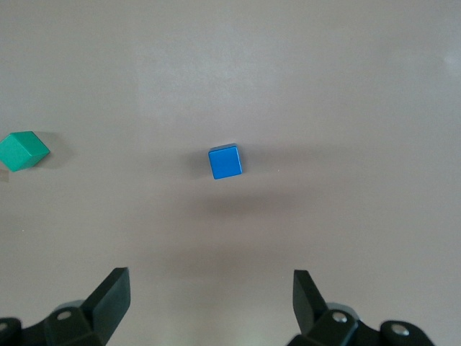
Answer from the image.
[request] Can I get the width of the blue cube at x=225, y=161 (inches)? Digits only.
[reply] 2.0
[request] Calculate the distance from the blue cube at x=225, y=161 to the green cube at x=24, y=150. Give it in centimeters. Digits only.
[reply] 33.9
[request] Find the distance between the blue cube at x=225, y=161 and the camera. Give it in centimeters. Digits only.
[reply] 47.3
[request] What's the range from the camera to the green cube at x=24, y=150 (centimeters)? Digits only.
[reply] 46.3
